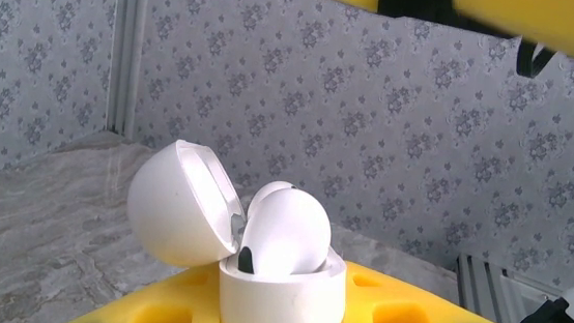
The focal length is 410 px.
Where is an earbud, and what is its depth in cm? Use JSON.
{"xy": [285, 241], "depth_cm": 6.5}
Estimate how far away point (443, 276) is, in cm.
64.3
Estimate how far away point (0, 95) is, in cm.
61.1
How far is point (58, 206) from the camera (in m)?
0.579
